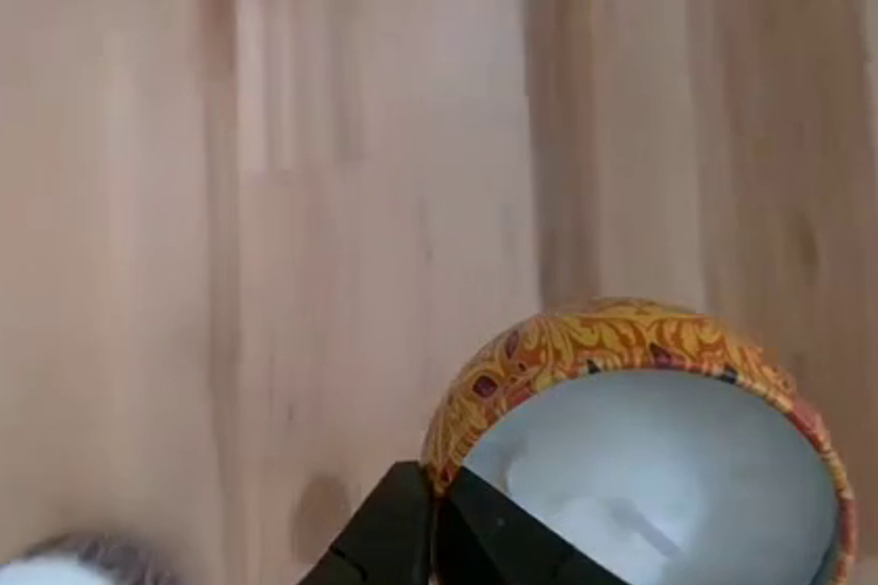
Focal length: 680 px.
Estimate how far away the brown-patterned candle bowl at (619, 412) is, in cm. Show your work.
Actual size ≈ 6.5 cm
Edges: (474, 357), (853, 544)
Size in pixels = √((853 − 474)² + (544 − 357)²) = 423 px
Depth = focal length × actual size ÷ size in pixels = 680 × 6.5 ÷ 423 = 10.4 cm
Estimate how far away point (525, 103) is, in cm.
19.5
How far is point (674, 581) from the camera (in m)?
0.11
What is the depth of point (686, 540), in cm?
10.9
